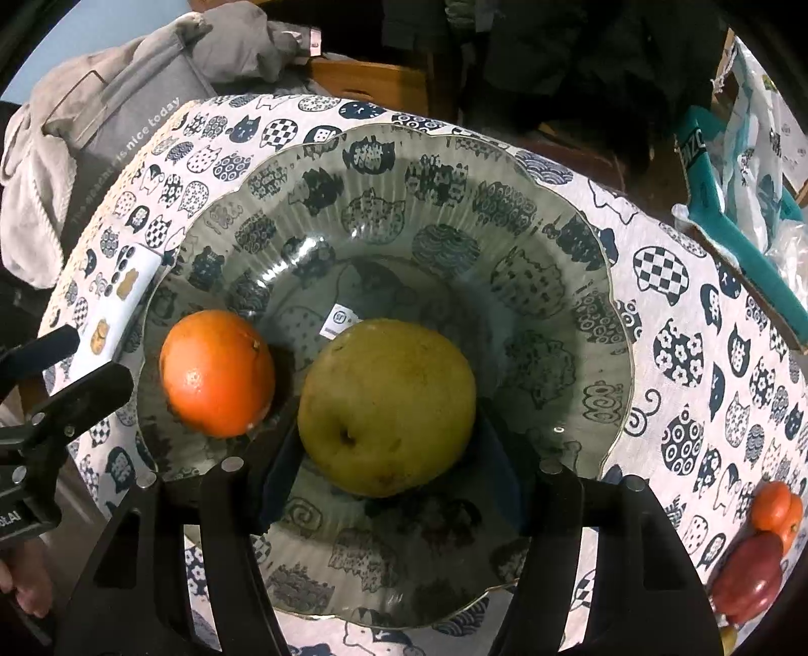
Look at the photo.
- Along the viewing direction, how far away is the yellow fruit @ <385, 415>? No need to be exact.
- 8 cm
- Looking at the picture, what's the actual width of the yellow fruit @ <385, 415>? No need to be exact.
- 6 cm
